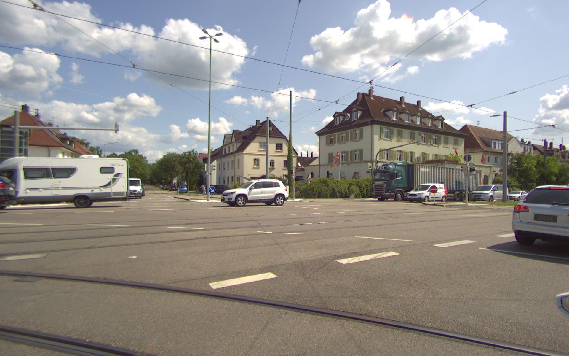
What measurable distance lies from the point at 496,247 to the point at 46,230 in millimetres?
11290

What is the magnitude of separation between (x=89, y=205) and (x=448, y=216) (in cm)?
1788

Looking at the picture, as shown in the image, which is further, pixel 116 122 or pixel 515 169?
pixel 515 169

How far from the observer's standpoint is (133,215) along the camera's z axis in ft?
36.6

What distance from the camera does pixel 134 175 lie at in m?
18.0

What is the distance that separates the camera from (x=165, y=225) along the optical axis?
8.98m

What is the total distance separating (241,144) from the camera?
174ft

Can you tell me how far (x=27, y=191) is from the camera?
491 inches

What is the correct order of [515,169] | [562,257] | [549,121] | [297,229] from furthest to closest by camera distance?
[515,169]
[549,121]
[297,229]
[562,257]

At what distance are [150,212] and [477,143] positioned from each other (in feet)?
200

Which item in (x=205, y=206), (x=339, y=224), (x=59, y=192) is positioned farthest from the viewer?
(x=59, y=192)

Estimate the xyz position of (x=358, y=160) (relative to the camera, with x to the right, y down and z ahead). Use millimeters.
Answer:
(10553, -2764, 42960)

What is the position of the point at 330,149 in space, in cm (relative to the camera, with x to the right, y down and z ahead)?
(727, -486, 4875)

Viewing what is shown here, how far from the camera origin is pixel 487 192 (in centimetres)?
3083

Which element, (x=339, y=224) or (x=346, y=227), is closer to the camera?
(x=346, y=227)

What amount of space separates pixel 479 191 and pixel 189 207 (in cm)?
3053

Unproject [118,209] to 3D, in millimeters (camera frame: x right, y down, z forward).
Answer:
(-7647, 1259, 13278)

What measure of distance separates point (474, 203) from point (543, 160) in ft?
172

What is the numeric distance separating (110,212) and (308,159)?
46.9 metres

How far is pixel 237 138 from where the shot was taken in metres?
56.1

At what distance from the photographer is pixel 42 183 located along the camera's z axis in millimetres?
15796

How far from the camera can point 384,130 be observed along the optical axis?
139 feet
